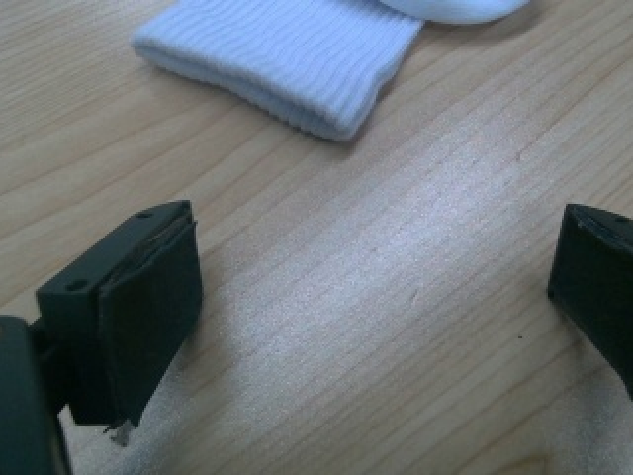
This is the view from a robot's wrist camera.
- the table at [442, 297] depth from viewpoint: 0.100 m
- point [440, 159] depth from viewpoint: 0.116 m
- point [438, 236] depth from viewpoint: 0.106 m
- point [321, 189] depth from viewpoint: 0.113 m
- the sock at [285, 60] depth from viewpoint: 0.119 m
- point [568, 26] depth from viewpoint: 0.135 m
